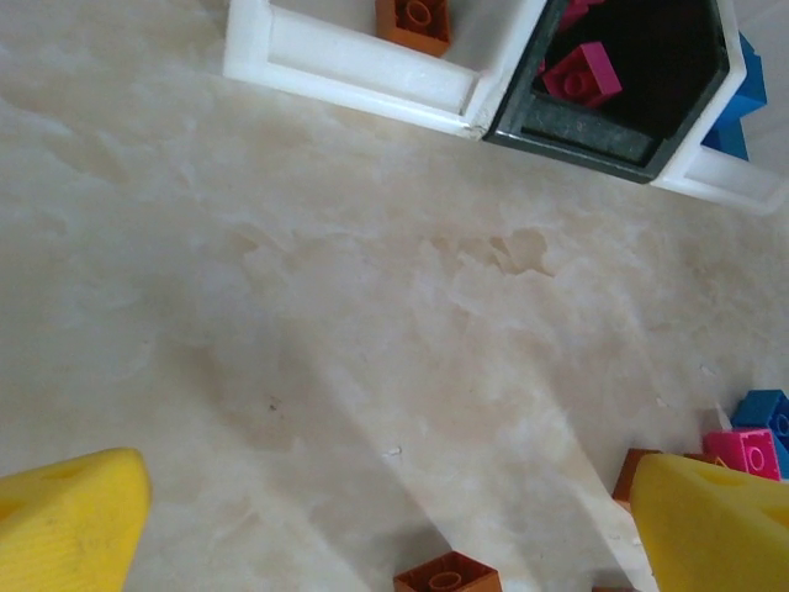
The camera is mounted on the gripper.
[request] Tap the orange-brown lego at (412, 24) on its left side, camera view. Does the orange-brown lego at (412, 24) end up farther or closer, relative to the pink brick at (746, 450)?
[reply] closer
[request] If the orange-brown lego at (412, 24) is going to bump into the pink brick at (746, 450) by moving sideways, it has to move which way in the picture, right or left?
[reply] right
